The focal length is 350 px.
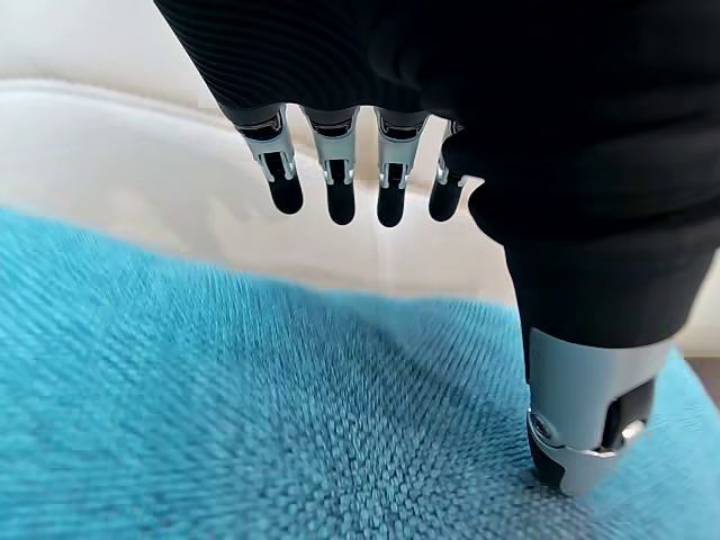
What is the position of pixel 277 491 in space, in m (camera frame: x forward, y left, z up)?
(0.086, 0.022, -0.049)

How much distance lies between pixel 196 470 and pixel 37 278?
3.14 inches

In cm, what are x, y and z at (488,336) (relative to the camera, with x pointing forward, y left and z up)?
(12.9, -4.5, -1.7)

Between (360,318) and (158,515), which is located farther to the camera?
(360,318)

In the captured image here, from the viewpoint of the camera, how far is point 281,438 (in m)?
0.095

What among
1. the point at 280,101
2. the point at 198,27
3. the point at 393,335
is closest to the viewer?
the point at 198,27

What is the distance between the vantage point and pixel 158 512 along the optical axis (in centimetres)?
7.9

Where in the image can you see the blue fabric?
(280, 428)

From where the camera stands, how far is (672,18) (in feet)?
0.115

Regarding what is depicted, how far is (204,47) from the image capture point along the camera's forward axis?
7.1cm

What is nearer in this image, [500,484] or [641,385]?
[641,385]

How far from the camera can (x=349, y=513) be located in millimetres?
87

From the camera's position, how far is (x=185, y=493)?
0.269 ft

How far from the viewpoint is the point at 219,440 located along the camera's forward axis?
92 mm

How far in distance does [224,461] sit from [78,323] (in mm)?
62

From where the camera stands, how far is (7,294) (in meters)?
0.103

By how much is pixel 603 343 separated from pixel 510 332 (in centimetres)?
7.4

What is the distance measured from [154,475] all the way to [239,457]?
0.019 meters
